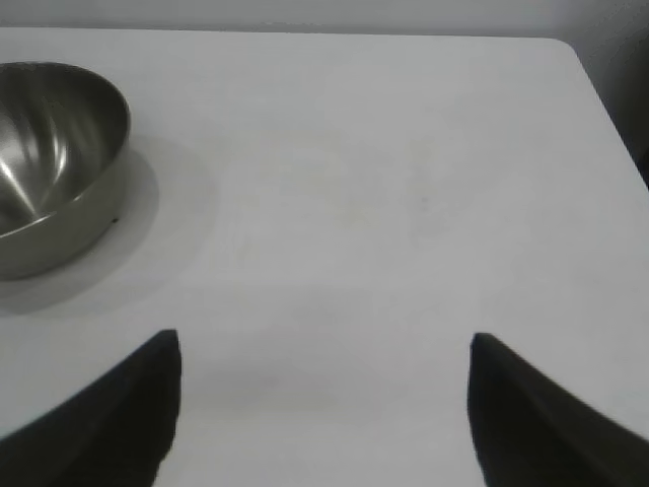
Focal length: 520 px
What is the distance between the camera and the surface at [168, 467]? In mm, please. 313
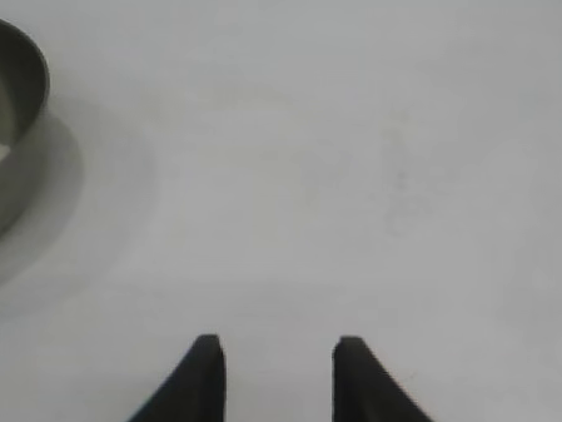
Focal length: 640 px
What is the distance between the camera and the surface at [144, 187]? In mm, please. 416
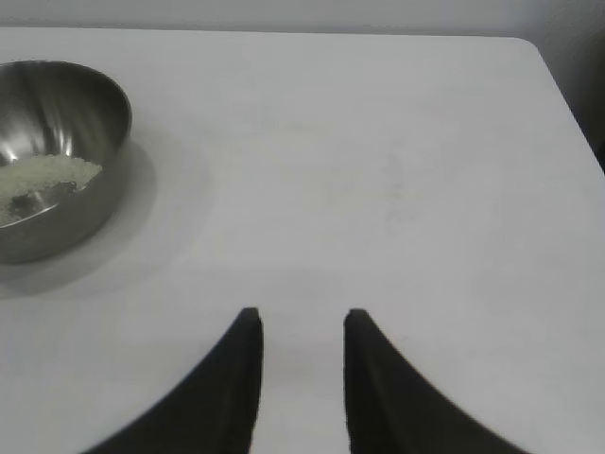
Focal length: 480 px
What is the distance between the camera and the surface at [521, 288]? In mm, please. 364
